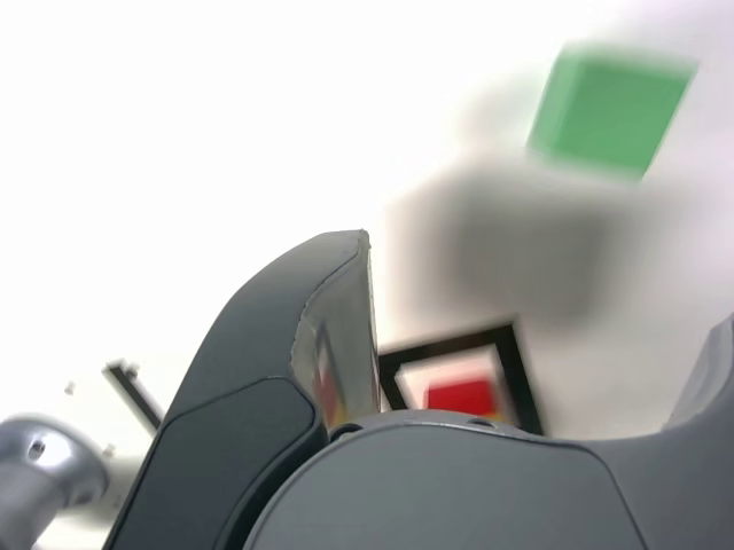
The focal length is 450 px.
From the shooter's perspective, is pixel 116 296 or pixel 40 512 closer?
pixel 116 296

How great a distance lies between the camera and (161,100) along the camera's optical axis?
22.9 cm

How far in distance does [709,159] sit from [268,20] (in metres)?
0.21

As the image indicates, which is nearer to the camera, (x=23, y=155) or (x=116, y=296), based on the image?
(x=23, y=155)

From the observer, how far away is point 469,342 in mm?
270

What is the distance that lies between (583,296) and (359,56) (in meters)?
0.17

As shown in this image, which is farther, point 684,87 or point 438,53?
point 438,53

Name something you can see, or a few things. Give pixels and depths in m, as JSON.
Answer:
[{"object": "green cube", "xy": [609, 110], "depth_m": 0.166}, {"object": "red cube", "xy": [466, 398], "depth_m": 0.289}]

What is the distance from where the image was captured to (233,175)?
0.24 meters

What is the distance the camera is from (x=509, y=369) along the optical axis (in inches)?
10.81

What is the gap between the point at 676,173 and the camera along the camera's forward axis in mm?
210

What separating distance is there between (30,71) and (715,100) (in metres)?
0.33

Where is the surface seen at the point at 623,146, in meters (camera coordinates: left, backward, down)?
(-0.100, -0.171, -0.050)

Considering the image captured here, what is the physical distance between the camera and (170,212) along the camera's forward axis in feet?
0.85

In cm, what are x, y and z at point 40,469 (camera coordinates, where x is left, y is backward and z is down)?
(25.9, -35.6, 15.5)

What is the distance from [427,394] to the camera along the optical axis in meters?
0.29

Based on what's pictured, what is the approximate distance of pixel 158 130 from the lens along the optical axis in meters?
0.24

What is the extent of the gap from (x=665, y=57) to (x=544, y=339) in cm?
15.1
